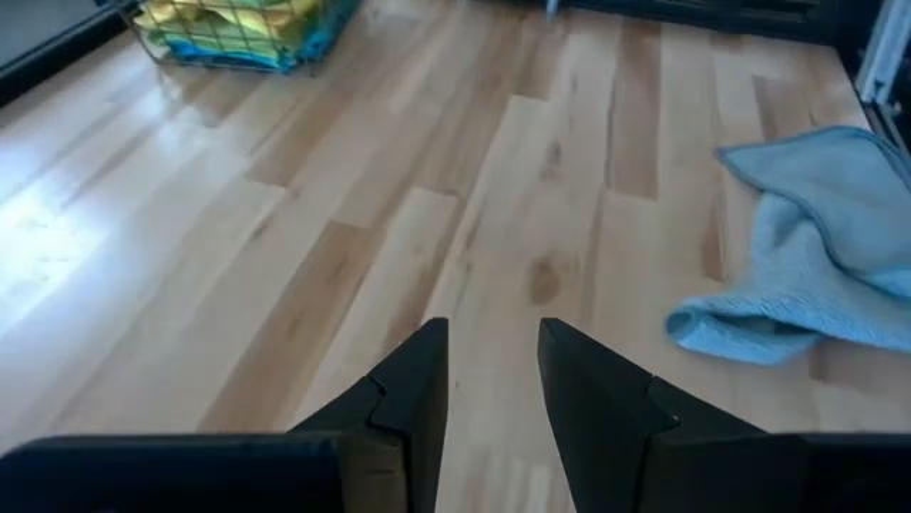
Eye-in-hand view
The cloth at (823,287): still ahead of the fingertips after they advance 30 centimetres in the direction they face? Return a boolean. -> false
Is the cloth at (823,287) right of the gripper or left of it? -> right
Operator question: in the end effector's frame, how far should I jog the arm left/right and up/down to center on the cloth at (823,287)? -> right: 19.8 centimetres, down: 4.8 centimetres
